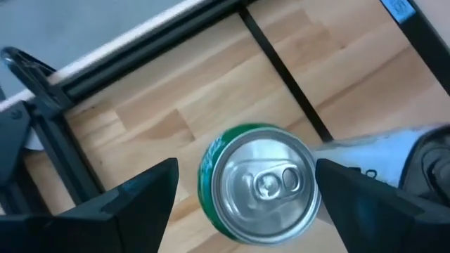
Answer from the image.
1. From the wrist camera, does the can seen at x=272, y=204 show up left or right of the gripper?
Right.
